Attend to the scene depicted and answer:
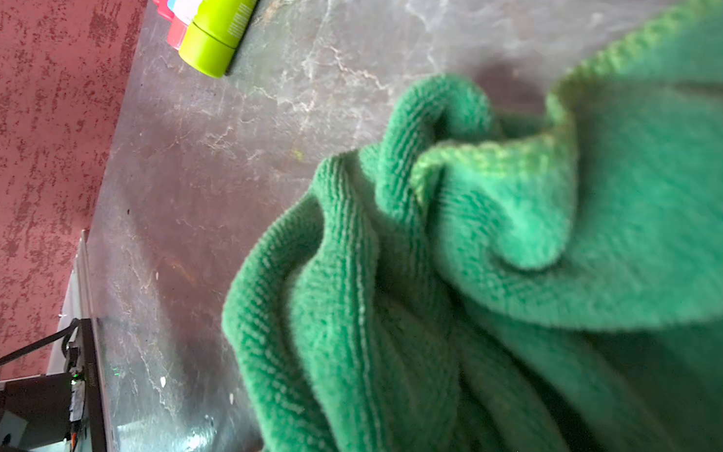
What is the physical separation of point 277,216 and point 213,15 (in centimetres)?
13.8

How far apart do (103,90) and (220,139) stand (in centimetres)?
47.8

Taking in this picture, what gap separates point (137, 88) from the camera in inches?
16.20

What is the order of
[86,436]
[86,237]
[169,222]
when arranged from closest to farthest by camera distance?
[169,222] → [86,436] → [86,237]

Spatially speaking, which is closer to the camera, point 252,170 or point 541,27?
point 541,27

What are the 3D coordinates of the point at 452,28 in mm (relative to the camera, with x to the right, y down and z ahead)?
(29, -59, 102)

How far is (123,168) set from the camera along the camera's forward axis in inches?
16.38

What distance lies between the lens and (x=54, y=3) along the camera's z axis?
46.9cm

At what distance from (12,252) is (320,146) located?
2.301 feet

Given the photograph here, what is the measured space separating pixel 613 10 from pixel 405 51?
0.062 m

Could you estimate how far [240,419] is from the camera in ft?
0.541

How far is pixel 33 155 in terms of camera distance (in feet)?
1.724

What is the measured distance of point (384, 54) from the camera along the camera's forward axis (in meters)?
0.122

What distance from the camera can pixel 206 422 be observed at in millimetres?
188

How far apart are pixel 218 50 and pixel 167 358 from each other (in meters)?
0.200

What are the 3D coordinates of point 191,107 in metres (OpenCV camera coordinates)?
(-0.135, -0.089, 0.264)

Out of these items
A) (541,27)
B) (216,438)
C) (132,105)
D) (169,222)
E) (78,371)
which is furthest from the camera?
(132,105)

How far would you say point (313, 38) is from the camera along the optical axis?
15.6cm

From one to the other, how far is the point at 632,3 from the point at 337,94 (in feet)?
0.326

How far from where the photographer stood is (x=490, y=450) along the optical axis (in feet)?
0.216

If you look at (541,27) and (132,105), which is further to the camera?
(132,105)

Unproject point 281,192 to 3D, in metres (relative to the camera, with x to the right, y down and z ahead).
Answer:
(-0.038, -0.016, 0.160)

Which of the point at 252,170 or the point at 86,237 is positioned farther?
the point at 86,237
